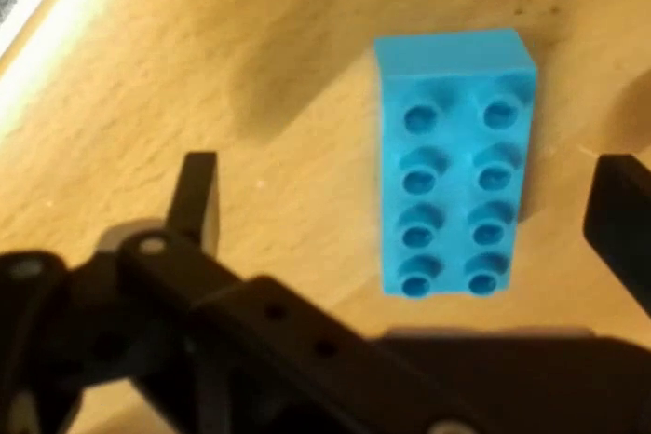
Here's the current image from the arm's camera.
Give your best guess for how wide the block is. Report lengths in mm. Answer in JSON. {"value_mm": 32}
